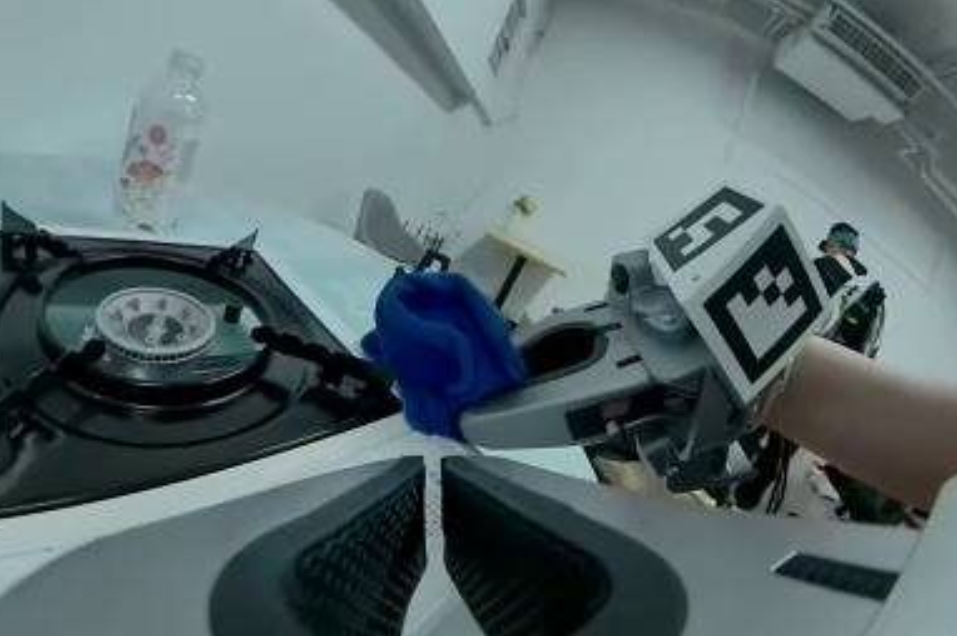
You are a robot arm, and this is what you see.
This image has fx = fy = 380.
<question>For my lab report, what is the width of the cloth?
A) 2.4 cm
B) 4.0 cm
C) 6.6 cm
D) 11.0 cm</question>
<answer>C) 6.6 cm</answer>
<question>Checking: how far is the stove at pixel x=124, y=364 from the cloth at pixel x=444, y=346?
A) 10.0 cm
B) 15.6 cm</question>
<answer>B) 15.6 cm</answer>
